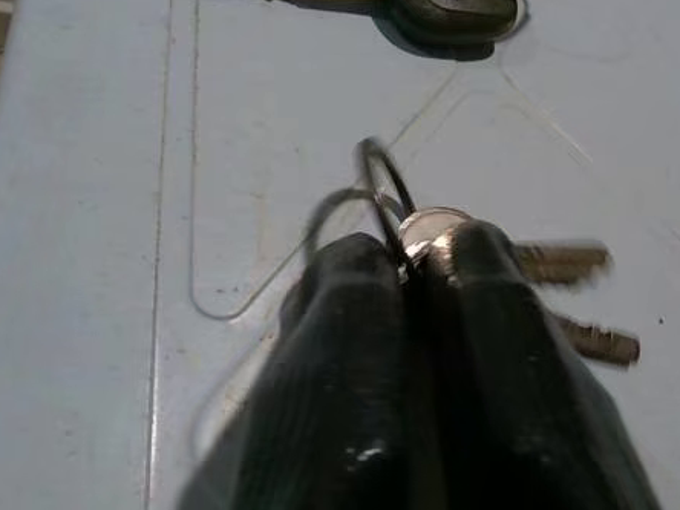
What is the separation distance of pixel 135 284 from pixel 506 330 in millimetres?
56

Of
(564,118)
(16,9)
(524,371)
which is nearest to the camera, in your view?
(524,371)

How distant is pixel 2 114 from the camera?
10.1 centimetres

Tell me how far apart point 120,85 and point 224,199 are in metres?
0.029

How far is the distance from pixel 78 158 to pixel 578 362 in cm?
8.1

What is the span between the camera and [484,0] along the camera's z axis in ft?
0.429

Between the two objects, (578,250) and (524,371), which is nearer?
(524,371)

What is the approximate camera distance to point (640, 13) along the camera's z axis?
0.167 metres

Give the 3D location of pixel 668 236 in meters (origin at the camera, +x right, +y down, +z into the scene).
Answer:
(0.071, -0.004, 0.129)

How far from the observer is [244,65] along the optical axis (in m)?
0.119

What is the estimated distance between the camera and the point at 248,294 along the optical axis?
0.098m

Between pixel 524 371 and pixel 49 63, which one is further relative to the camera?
pixel 49 63

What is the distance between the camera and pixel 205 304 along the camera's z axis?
0.096 metres

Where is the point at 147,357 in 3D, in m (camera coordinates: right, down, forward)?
(-0.027, 0.015, 0.090)

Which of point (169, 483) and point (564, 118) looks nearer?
point (169, 483)

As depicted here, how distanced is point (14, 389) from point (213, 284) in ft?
0.098

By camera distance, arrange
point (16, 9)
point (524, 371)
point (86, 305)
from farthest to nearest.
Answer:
point (16, 9) → point (86, 305) → point (524, 371)

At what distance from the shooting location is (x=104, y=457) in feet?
0.270

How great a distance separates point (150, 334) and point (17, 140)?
0.127 ft

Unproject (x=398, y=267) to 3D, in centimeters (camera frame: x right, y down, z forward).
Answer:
(1.0, 0.2, 10.9)

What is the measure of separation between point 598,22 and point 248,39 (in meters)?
0.096

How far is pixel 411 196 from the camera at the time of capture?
0.115 metres

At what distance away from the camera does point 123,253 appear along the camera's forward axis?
9.6 centimetres
